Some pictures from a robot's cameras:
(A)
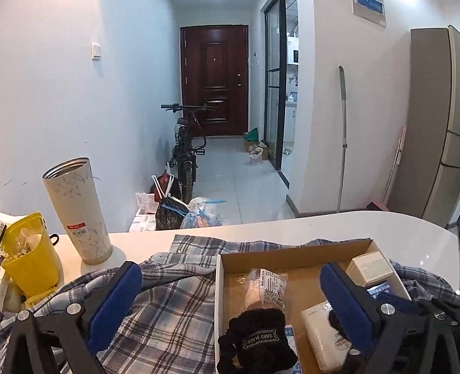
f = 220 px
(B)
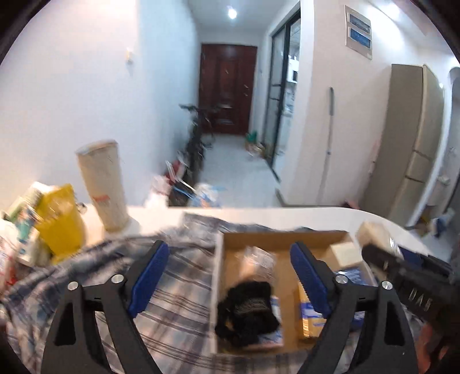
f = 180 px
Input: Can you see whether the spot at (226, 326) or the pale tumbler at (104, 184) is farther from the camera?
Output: pale tumbler at (104, 184)
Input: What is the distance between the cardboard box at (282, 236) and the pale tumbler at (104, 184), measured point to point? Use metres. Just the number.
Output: 0.31
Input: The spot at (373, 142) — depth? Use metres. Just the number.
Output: 1.26
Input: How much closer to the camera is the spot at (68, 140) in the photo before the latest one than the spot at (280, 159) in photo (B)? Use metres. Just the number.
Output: 1.90
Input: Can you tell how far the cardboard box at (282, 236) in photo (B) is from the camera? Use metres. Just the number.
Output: 0.27
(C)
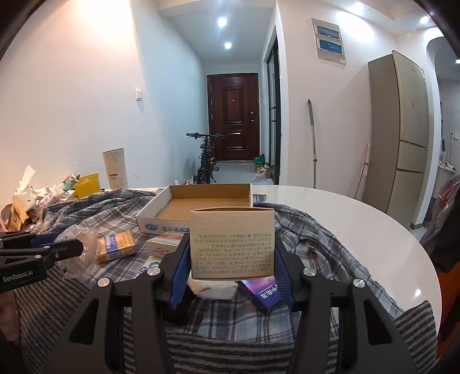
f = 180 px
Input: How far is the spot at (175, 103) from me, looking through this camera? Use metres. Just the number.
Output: 1.97
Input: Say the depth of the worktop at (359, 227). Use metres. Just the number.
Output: 0.33
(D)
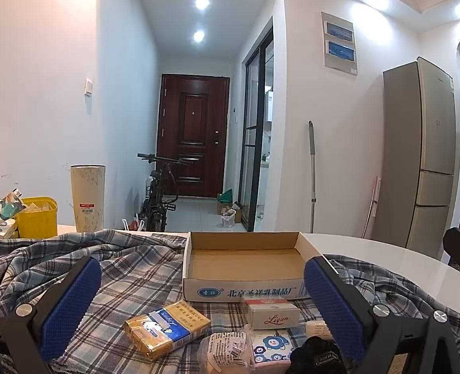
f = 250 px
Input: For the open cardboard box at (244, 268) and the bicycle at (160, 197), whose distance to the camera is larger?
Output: bicycle
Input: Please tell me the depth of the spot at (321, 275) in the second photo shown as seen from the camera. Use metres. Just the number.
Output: 0.07
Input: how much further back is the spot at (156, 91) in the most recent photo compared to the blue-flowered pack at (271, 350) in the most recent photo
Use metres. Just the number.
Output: 3.33
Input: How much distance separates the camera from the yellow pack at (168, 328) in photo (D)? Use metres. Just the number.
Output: 0.22
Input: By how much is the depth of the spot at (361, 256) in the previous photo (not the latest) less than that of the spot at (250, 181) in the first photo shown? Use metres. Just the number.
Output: 2.05
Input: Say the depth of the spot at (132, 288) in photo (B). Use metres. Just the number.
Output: 0.06
